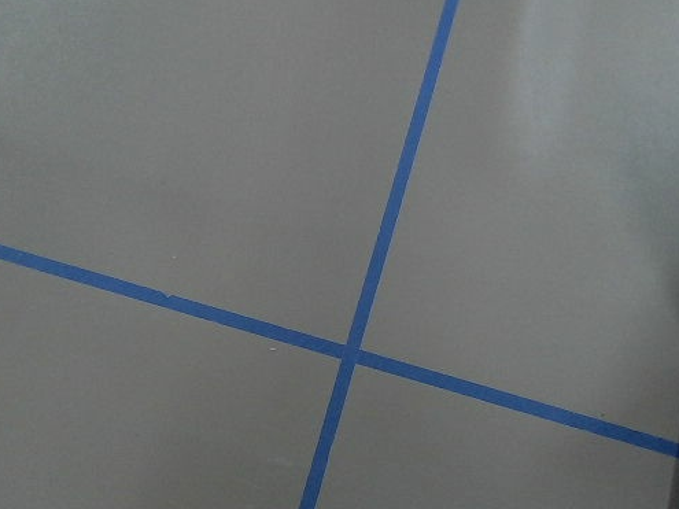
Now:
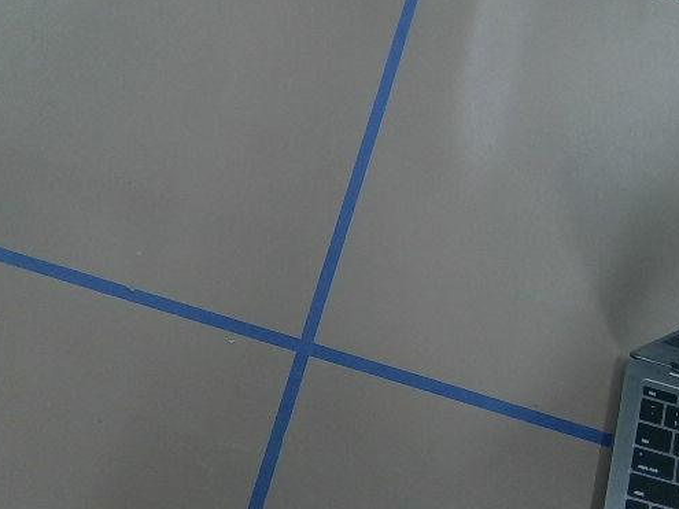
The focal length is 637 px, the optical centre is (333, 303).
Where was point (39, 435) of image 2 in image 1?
[74, 450]
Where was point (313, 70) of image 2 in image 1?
[354, 56]
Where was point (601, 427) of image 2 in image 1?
[676, 438]
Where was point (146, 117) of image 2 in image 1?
[178, 112]
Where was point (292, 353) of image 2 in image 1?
[337, 360]
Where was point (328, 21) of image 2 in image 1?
[369, 2]
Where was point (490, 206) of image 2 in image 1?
[549, 198]
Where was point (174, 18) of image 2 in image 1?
[206, 5]
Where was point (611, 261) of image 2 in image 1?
out of view
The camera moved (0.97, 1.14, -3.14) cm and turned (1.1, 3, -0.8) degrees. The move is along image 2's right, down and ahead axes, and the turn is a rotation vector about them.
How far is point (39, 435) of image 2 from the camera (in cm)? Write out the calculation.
Same point in image 1: (74, 450)
Lens distortion: small
Corrected for the turn = (74, 450) rotated by (-1.1, -3, 0.8) degrees = (31, 463)
Parallax in y = 463 - 435 = 28 px
Pixels from centre = 463 - 303 = 160 px
Depth = (focal length * move down - pixels from centre * move ahead) / parallax = (637 * 1.14 - 160 * (-3.14)) / 28 = (726.18 - (-502.4)) / 28 = 1228.58 / 28 = 43.9 cm
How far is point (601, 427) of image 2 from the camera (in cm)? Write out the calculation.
Same point in image 1: (676, 438)
Lens distortion: small
Corrected for the turn = (676, 438) rotated by (-1.1, -3, 0.8) degrees = (634, 452)
Parallax in x = 634 - 601 = 33 px
Pixels from centre = 634 - 333 = 301 px
Depth = (focal length * move right - pixels from centre * move ahead) / parallax = (637 * 0.97 - 301 * (-3.14)) / 33 = (617.89 - (-945.14)) / 33 = 1563.03 / 33 = 47.4 cm
